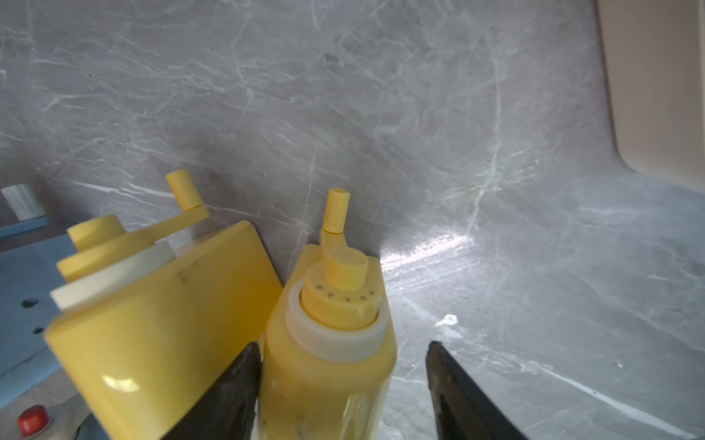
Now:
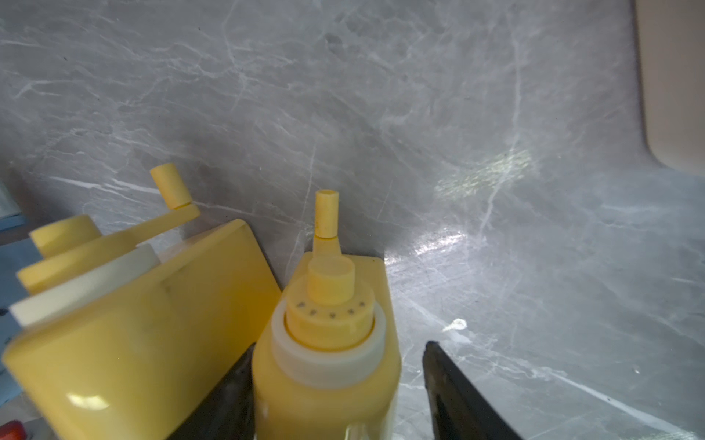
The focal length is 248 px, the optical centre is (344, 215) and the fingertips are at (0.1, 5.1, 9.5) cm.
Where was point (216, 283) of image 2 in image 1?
[224, 277]
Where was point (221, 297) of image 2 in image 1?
[229, 290]
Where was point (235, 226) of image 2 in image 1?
[242, 226]
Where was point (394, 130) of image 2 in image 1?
[386, 138]
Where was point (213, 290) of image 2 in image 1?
[222, 283]
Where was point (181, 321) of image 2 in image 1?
[194, 308]
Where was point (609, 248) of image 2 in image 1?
[588, 247]
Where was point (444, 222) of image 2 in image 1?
[434, 223]
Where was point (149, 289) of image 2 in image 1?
[168, 279]
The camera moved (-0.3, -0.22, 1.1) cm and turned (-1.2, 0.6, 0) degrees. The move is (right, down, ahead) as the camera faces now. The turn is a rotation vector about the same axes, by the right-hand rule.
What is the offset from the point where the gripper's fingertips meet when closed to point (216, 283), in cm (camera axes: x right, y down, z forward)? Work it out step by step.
Same point in image 1: (224, 277)
Lens distortion: small
With the camera's turn undone = (224, 277) rotated by (1.2, -0.6, 0) degrees = (221, 272)
Shift in y = 272 - 283 = -11 px
Pixels from centre = 272 - 215 = 57 px
Depth = (focal length * move down - pixels from centre * move ahead) / shift = (248 * (-0.22) - 57 * 1.1) / (-11) = (-54.56 - 62.7) / (-11) = -117.26 / (-11) = 10.7 cm
Right of the camera ~ -5.6 cm
Down from the camera ~ 2.7 cm
Offset = (right, down, depth) - fingertips = (-5.6, 2.7, 10.7) - (0.1, 5.1, 9.5) = (-5.7, -2.4, 1.2) cm
Would closing now pinch that exact spot? no
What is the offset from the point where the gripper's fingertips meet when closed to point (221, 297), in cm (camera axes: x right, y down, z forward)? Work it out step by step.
Same point in image 1: (229, 290)
Lens distortion: small
With the camera's turn undone = (229, 290) rotated by (1.2, -0.6, 0) degrees = (227, 285)
Shift in y = 285 - 297 = -12 px
Pixels from centre = 285 - 215 = 70 px
Depth = (focal length * move down - pixels from centre * move ahead) / shift = (248 * (-0.22) - 70 * 1.1) / (-12) = (-54.56 - 77) / (-12) = -131.56 / (-12) = 11.0 cm
Right of the camera ~ -5.5 cm
Down from the camera ~ 3.4 cm
Offset = (right, down, depth) - fingertips = (-5.5, 3.4, 11.0) - (0.1, 5.1, 9.5) = (-5.6, -1.7, 1.5) cm
Would closing now pinch that exact spot? no
